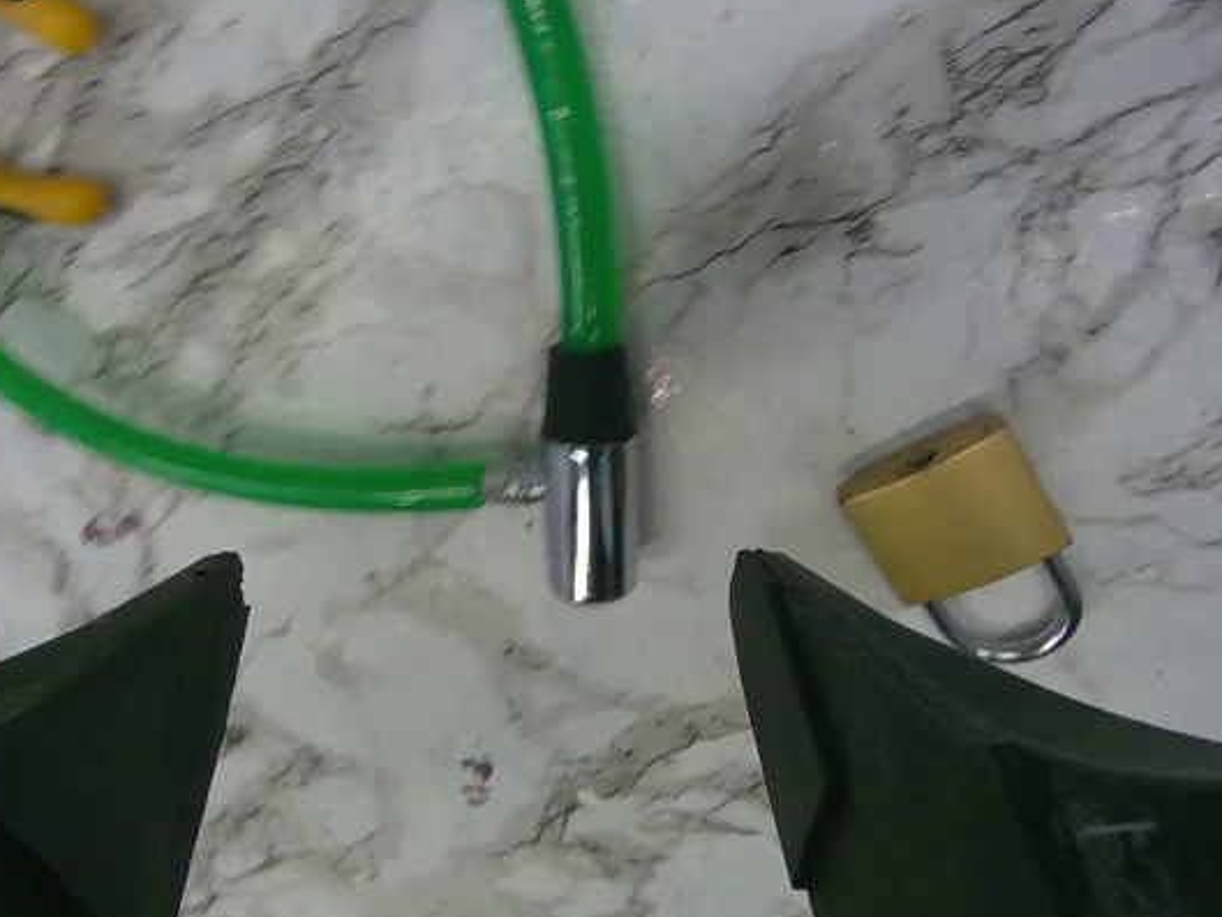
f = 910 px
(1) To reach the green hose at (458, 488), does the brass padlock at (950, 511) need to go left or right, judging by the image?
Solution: Left.
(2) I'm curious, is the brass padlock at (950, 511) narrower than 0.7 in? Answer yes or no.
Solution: No.
